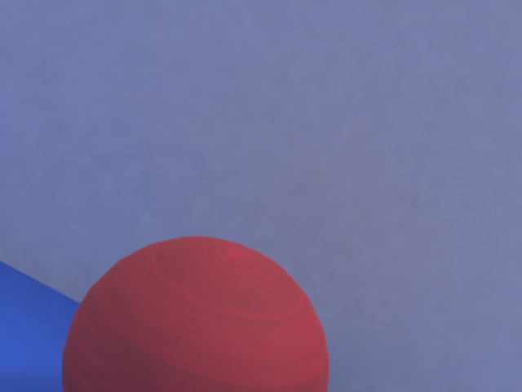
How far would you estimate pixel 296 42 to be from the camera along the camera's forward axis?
420mm

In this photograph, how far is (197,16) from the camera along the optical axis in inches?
16.97

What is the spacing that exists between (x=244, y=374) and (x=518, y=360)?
97 mm

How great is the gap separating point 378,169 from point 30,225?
0.394 ft

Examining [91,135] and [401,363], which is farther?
[91,135]

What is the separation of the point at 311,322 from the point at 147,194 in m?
0.100

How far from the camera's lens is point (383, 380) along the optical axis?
0.430 metres

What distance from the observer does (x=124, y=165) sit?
45.2 cm

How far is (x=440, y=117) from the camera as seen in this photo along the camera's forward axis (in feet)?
1.332

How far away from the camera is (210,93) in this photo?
0.435 meters

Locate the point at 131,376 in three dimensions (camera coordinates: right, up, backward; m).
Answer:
(-0.030, -0.042, -0.350)

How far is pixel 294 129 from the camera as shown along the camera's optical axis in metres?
0.425

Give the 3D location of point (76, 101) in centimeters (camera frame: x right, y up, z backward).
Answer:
(-5.6, 2.9, -45.5)

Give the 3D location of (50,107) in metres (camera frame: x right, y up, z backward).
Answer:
(-0.065, 0.027, -0.459)

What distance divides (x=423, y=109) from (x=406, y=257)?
43 mm

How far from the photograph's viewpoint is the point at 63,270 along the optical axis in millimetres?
470

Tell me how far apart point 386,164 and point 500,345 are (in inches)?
2.33

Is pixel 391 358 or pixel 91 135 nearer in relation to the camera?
pixel 391 358

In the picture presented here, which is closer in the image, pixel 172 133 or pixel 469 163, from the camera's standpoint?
pixel 469 163

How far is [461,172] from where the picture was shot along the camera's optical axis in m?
0.407

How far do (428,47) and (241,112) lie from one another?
0.060 m
